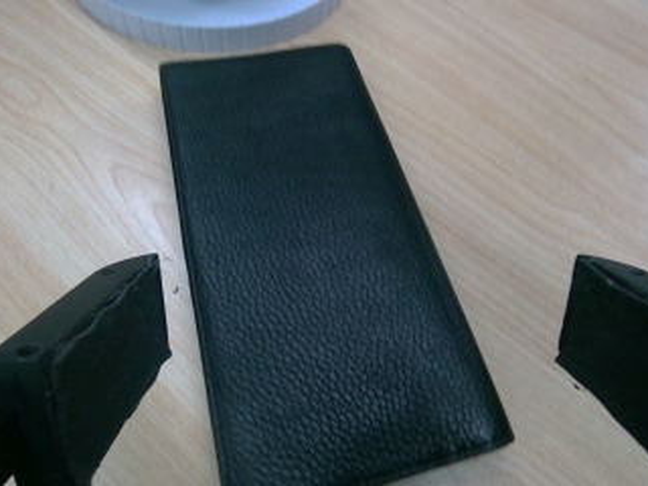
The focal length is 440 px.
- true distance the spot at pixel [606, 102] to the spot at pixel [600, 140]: 3.2 cm
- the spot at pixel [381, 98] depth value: 22.9 cm
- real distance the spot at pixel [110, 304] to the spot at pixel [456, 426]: 11.5 cm
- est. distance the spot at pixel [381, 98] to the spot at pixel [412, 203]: 7.7 cm
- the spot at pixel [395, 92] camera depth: 23.2 cm
